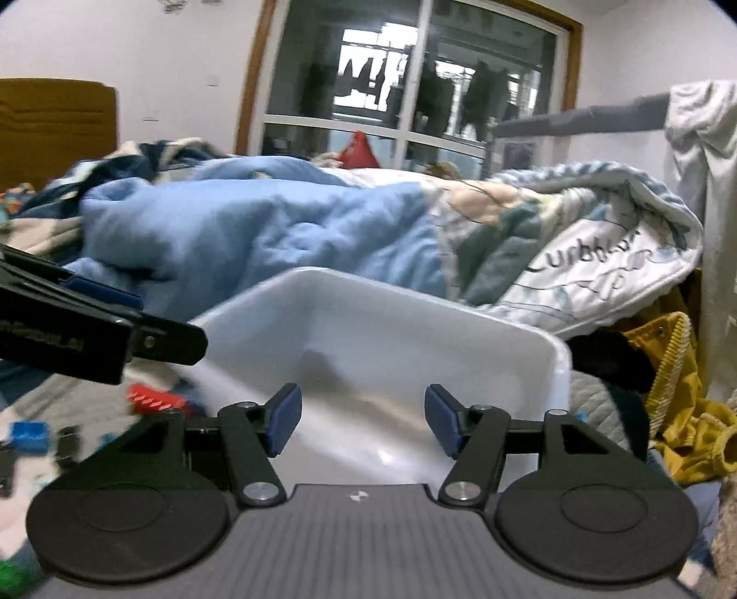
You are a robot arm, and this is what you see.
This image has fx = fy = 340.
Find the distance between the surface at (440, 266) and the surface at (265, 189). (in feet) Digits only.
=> 0.7
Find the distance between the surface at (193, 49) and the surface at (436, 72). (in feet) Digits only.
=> 5.6
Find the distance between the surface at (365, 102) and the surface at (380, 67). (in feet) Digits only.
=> 1.0
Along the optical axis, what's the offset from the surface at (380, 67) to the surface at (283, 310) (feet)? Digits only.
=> -5.4
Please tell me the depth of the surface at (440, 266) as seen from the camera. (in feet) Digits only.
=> 1.2
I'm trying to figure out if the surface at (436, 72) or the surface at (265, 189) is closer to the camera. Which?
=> surface at (265, 189)
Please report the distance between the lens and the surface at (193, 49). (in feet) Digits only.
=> 5.3
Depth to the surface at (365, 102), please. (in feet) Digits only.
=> 6.9
